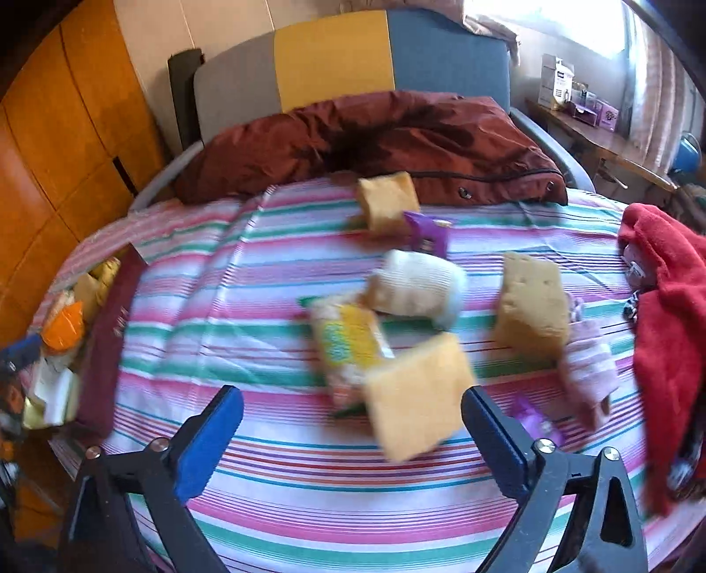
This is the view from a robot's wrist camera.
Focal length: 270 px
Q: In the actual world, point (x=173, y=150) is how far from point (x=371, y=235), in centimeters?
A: 151.7 cm
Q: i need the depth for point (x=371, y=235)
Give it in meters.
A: 0.275 m
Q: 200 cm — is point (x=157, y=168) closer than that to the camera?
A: Yes
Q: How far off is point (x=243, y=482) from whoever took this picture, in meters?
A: 0.155 m
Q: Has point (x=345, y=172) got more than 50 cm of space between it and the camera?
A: No
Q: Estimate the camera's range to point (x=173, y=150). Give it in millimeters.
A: 1069 mm
